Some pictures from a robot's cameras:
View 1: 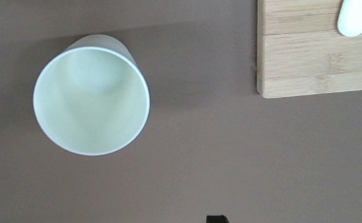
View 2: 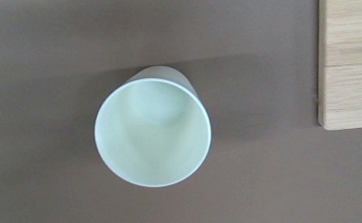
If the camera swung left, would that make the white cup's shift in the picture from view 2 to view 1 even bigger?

no

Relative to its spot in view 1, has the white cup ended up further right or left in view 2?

right

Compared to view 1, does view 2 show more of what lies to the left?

yes

